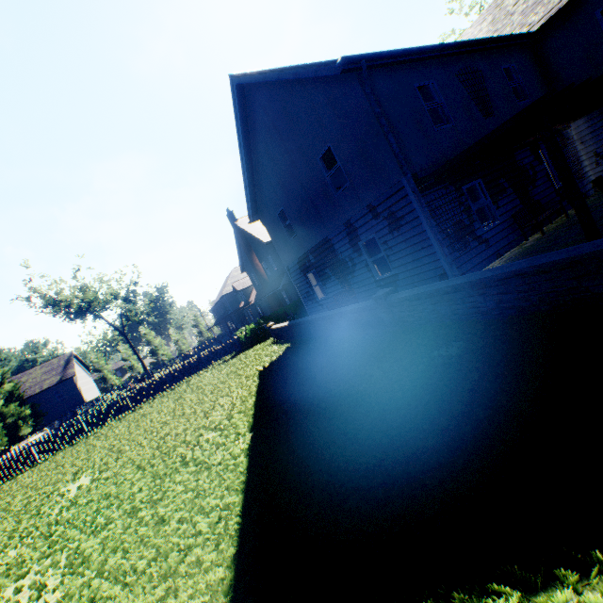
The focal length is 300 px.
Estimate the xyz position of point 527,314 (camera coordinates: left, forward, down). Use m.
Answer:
(-3.56, 4.76, 0.20)

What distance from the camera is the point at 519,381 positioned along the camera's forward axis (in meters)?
3.35

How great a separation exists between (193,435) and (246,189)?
42.4 feet

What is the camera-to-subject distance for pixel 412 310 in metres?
6.98

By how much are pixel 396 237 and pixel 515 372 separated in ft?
22.9

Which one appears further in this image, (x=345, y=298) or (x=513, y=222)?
(x=345, y=298)

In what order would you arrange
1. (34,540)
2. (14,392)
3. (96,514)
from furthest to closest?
1. (14,392)
2. (34,540)
3. (96,514)

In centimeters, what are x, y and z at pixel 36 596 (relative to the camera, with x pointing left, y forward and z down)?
(348, 396, 388)

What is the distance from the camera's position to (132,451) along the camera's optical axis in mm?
8977

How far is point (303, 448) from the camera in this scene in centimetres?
417

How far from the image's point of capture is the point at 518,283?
4.76 meters

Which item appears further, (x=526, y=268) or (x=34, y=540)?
(x=34, y=540)

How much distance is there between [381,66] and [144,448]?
1291cm

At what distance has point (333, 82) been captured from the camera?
30.1 feet

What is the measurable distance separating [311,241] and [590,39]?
41.8ft

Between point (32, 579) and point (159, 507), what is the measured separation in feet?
6.54

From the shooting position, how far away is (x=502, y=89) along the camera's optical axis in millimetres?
11211

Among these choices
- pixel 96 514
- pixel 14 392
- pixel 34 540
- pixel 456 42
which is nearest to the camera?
pixel 96 514

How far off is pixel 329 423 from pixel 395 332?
378cm

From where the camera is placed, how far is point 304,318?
12.4 meters

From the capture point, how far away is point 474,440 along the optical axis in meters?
2.86

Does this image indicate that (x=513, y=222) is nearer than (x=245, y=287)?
Yes

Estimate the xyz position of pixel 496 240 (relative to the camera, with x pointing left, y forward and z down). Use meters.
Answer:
(-6.28, 9.73, -1.96)
